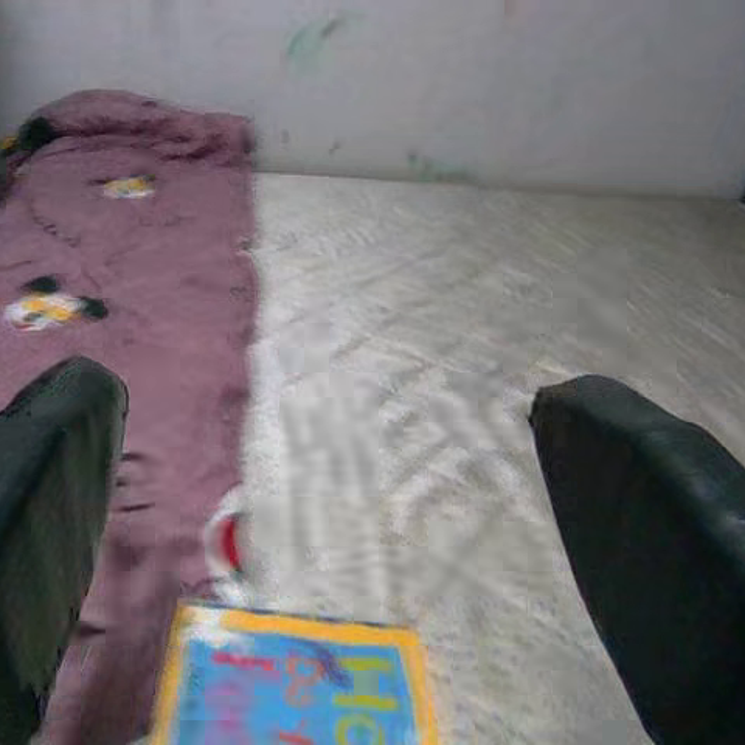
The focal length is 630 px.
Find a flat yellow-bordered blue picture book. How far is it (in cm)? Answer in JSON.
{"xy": [295, 693], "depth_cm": 41.5}
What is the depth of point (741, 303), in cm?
104.7
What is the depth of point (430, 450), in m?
0.653
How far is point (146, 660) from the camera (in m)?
0.391
